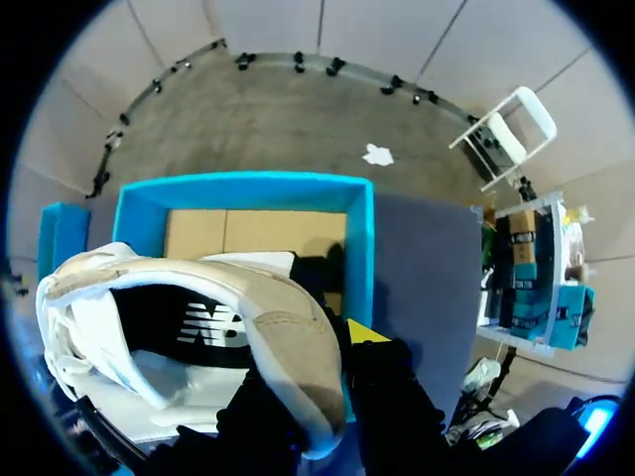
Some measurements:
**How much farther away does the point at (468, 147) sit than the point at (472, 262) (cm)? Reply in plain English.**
Subtracting the depth of the point at (472, 262) from that of the point at (468, 147) gives 97.3cm.

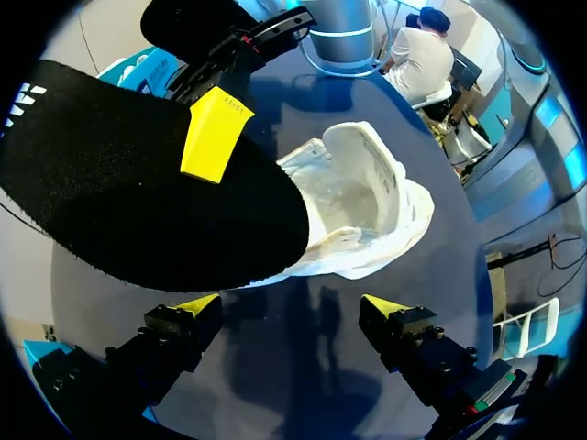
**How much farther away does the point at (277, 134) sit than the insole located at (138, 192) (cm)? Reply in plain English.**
Subtracting the depth of the insole located at (138, 192) from that of the point at (277, 134) gives 24.3cm.

